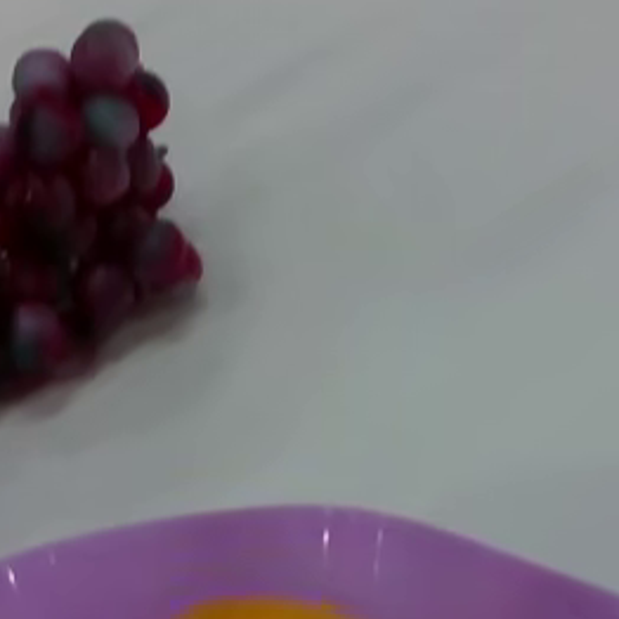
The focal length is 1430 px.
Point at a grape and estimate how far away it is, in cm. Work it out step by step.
Pixel: (105, 55)
Endpoints: (72, 54), (138, 54)
Size in pixels = 138 - 72 = 66 px
Real size ≈ 1.9 cm
Distance = focal length · real size / size in pixels = 1430 · 1.9 / 66 = 41.2 cm
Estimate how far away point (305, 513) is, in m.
0.299
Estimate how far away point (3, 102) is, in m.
0.554
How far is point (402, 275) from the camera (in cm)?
44.3
